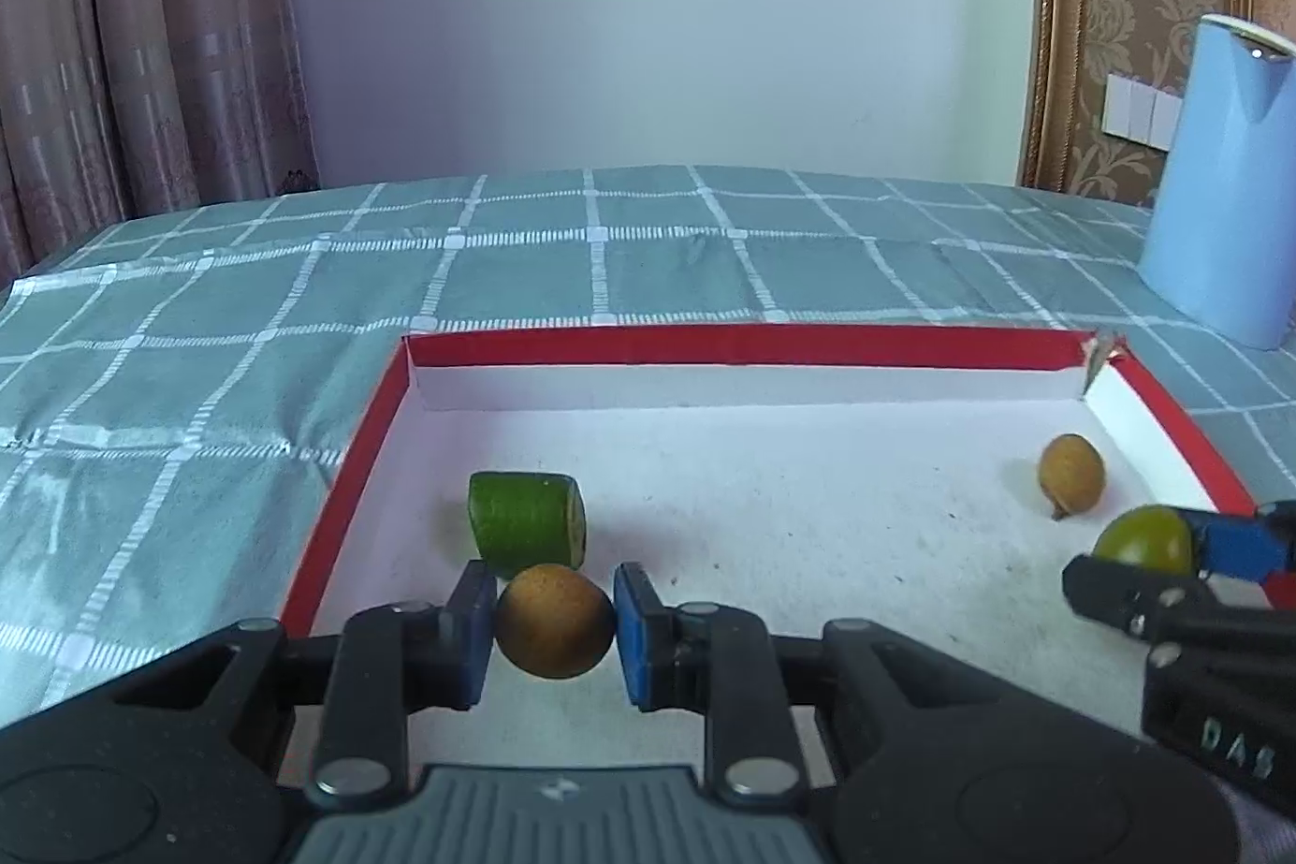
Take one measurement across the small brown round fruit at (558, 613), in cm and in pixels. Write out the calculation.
Actual size: about 2.3 cm
Edge pixels: (534, 675), (576, 571)
Apparent size = sqrt((576 - 534)^2 + (675 - 571)^2) = 112 px
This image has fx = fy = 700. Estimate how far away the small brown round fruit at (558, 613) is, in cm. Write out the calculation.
Distance = focal length * actual size / apparent size = 700 * 2.3 / 112 = 14.4 cm
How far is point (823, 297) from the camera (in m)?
0.368
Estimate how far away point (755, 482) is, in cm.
23.9
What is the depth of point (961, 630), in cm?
18.0
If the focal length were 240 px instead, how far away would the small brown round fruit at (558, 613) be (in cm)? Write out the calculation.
Distance = focal length * actual size / apparent size = 240 * 2.3 / 112 = 4.9 cm
